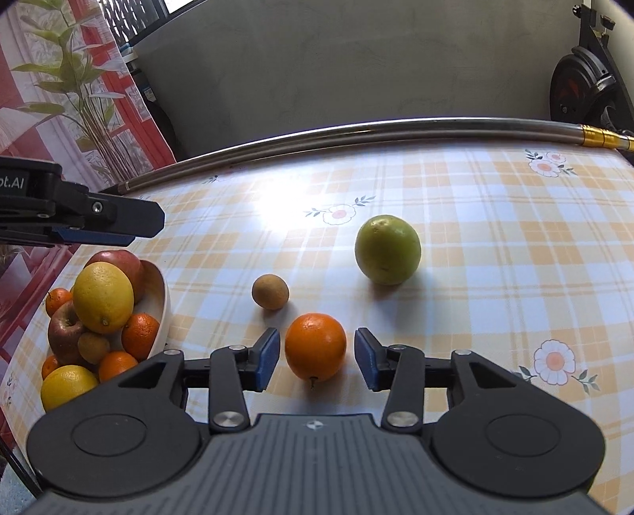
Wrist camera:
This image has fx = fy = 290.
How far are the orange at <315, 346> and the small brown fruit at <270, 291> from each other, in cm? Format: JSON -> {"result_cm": 7.9}
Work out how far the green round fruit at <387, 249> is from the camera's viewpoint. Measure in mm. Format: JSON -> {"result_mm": 179}
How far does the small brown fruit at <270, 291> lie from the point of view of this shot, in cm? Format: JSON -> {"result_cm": 20.5}
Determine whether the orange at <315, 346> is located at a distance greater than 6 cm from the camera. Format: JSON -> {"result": true}
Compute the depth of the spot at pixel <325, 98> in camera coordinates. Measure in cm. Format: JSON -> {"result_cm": 123.7}
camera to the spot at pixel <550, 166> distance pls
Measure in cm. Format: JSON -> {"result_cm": 23.9}
